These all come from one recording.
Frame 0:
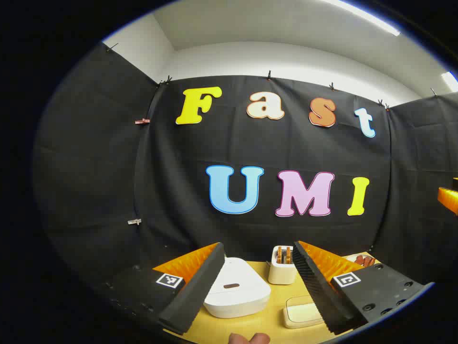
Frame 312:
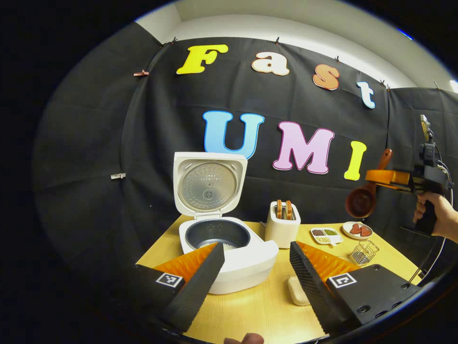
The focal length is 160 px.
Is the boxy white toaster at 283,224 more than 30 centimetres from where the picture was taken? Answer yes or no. yes
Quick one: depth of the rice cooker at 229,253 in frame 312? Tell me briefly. Looks like 31.2 centimetres.
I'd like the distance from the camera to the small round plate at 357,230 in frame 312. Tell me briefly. 57.9 centimetres.
